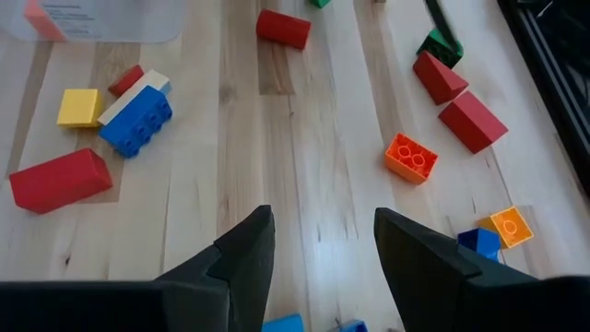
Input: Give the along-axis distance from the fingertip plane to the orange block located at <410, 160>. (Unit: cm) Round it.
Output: 19 centimeters.
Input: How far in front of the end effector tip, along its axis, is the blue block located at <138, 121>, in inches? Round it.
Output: 7 inches.
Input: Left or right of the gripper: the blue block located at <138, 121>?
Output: Left.
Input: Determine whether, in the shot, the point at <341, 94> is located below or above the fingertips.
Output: Above.
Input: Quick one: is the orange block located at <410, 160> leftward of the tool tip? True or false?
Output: False.
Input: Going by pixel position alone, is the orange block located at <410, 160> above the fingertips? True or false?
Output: True.
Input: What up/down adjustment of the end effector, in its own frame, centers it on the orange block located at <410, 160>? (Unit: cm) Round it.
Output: Down: 4 centimeters.
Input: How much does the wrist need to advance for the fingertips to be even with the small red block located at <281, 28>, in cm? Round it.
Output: 29 centimeters.
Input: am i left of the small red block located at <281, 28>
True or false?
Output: False.
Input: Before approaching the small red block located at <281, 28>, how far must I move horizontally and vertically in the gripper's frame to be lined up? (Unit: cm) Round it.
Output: Left: 3 centimeters; up: 8 centimeters.
